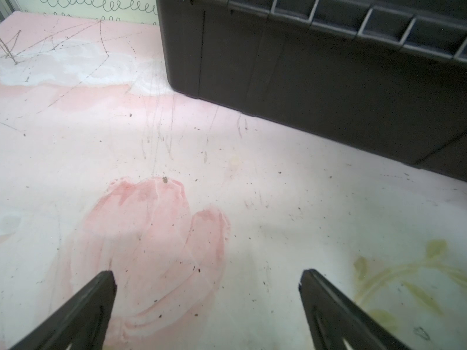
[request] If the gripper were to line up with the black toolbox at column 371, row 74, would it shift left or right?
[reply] Right.
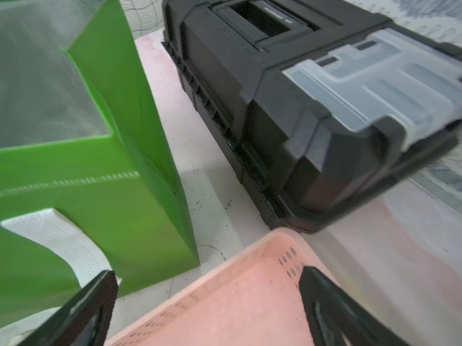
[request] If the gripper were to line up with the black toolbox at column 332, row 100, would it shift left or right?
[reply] Right.
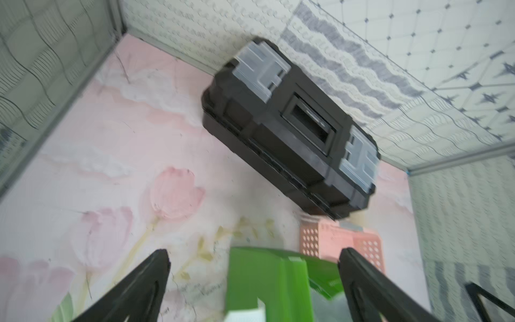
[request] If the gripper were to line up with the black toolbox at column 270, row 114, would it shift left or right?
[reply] Right.
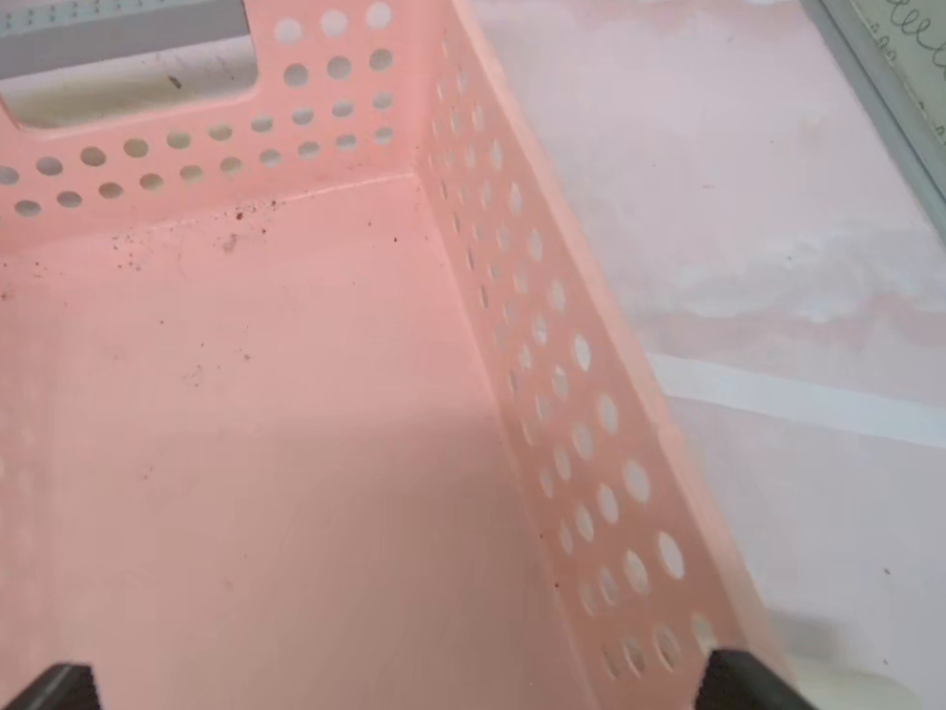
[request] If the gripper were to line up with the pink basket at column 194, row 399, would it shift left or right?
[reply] Left.
